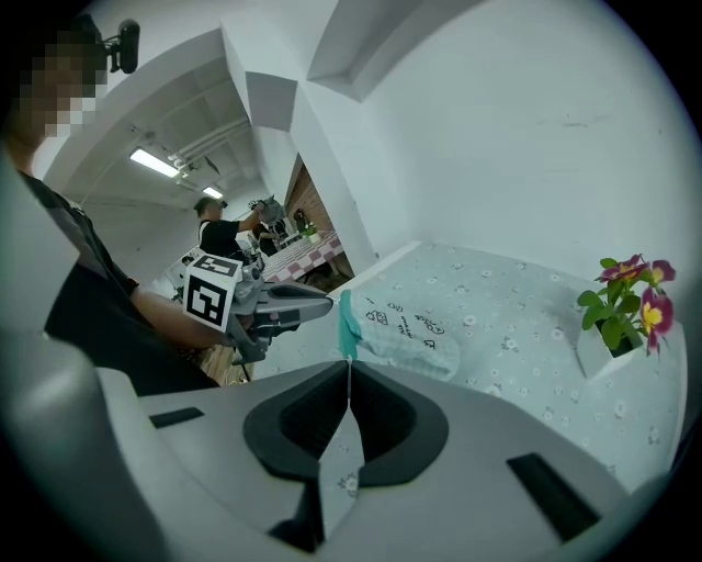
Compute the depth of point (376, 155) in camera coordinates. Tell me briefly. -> 21.2 inches.
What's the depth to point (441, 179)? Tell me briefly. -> Approximately 16.3 inches.
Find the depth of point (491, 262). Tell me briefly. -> Close to 13.4 inches.
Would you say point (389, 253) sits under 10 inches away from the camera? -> no
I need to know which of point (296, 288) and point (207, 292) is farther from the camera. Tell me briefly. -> Point (296, 288) is further away.
